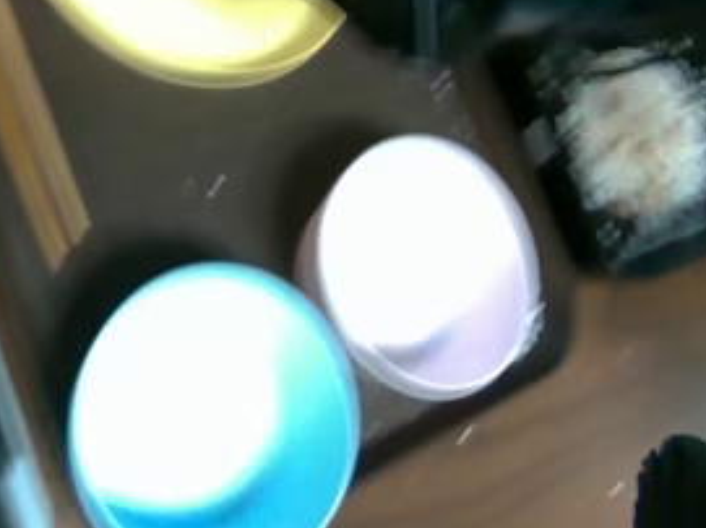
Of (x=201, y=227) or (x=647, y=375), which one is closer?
(x=201, y=227)

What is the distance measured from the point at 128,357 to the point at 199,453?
0.05 meters

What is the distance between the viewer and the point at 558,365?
0.49 metres

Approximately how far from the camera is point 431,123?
0.48 metres

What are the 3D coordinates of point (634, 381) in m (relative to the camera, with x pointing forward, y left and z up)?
(0.527, -0.160, -0.066)

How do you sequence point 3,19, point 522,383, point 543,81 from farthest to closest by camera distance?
point 543,81 > point 522,383 > point 3,19

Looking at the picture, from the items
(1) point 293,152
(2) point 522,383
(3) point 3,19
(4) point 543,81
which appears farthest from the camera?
(4) point 543,81

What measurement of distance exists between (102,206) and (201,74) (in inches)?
3.44

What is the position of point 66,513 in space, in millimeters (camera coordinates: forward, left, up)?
(338, 116, -101)

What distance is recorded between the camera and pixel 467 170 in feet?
1.41

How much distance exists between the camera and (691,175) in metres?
0.59

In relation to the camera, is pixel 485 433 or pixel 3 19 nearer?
pixel 3 19

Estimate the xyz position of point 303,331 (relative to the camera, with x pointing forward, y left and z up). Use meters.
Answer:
(0.365, 0.022, -0.028)

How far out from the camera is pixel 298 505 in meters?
0.36

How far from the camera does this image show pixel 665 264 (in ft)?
1.78

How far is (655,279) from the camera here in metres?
0.55

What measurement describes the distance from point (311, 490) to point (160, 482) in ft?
0.21

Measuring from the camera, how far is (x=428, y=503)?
0.43 m

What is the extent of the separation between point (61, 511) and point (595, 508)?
0.29 metres

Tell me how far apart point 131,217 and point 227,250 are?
0.162 feet

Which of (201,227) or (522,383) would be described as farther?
(522,383)

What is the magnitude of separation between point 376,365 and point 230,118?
14.0 cm

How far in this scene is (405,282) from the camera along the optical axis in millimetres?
444
